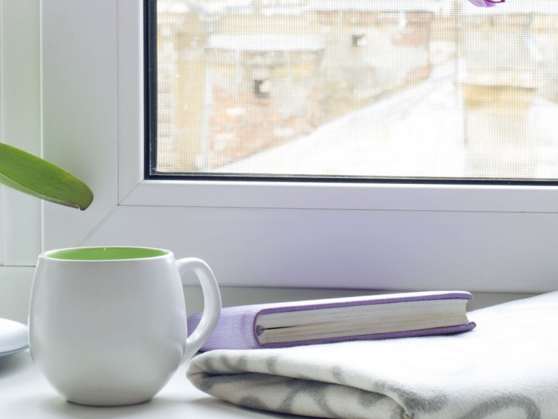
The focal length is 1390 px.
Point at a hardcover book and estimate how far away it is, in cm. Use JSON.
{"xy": [338, 320], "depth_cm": 93.3}
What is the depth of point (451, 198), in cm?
107.2
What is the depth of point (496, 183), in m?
1.093
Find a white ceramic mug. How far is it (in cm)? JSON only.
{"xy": [115, 321], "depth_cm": 85.1}
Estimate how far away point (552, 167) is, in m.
1.097
